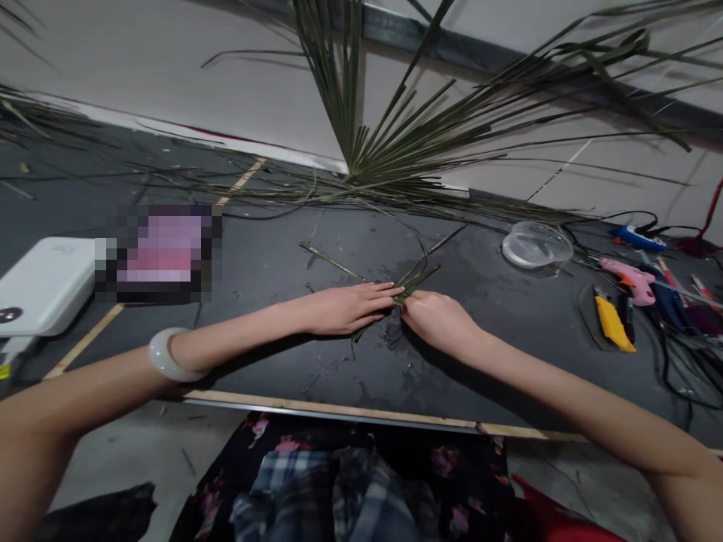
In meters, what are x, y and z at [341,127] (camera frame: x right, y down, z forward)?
(-0.031, -0.321, 0.412)

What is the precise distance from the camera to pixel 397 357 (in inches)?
11.45

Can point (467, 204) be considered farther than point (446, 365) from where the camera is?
Yes

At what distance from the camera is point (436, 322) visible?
24.3 centimetres

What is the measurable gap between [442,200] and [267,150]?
0.400m

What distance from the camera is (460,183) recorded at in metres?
0.557

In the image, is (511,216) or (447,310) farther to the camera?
(511,216)

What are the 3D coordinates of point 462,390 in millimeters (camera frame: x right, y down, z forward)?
(121, 188, 273)

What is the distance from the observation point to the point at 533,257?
42.7 centimetres

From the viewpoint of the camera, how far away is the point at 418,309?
0.250 m

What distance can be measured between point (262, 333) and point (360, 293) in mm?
123

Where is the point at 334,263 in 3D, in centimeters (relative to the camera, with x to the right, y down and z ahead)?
(-3.9, -1.4, 36.7)

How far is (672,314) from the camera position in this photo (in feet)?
1.342

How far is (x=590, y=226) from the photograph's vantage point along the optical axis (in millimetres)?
576

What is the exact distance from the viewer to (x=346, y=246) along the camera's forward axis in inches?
15.49

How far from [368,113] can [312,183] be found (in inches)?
8.03

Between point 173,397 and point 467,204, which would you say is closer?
point 173,397

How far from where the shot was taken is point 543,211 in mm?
526

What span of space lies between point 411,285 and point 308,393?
22.1 centimetres

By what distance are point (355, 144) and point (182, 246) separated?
354 millimetres

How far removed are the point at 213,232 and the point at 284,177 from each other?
217 mm
